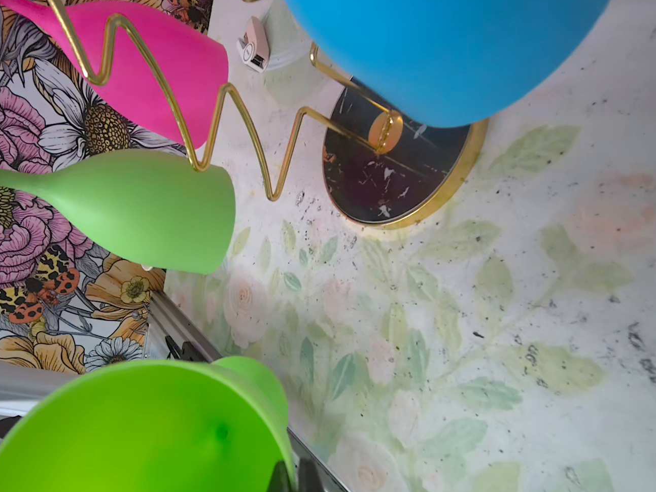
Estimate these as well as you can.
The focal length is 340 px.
Could you estimate how far the spot at x=306, y=276 is from the camera, in millimetres? Format: JSON
=> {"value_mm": 396}
What's the length of the vector from the spot at x=512, y=436 to the spot at x=634, y=459, in millimetres? Format: JSON
=> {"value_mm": 61}
What distance is the spot at x=634, y=459 from the camera at, in millimetres? Format: JSON
=> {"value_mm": 198}
Which sits further from the lens, the spot at x=281, y=284 or the spot at x=145, y=256? Format: JSON
=> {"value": "spot at x=281, y=284"}
Based on this photo, what's the distance between the spot at x=281, y=284 and the spot at x=145, y=256, in millimetres? Format: JSON
=> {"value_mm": 211}
Let me know the depth of the spot at x=512, y=436. (in millimetres) Format: JSON
=> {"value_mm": 238}
What's the depth of the spot at x=140, y=80 in this frame, in millimetres? Format: JSON
=> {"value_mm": 251}
What's the range from the camera to the spot at x=523, y=263, in millimetres? Format: JSON
=> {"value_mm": 251}
